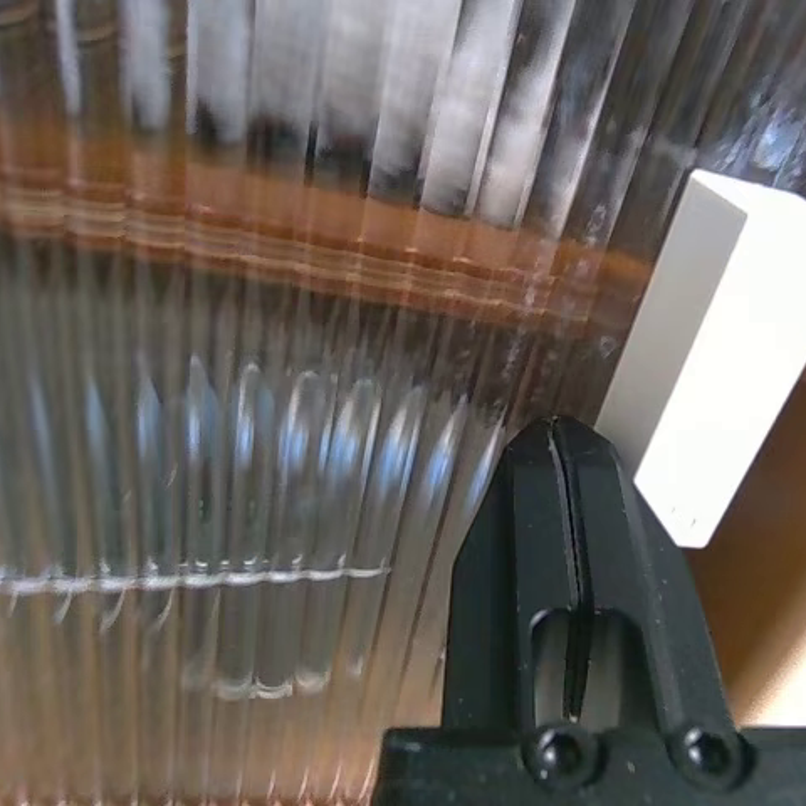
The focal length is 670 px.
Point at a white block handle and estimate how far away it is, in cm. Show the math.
Pixel: (734, 353)
Edges: (636, 316), (788, 396)
Size in the image = √((788 - 636)² + (396 - 316)²) = 172 px
True size ≈ 2.3 cm
Depth = focal length · true size / size in the image = 670 · 2.3 / 172 = 9.0 cm
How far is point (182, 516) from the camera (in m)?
0.116
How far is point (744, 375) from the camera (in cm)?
8.6
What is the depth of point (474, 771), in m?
0.050
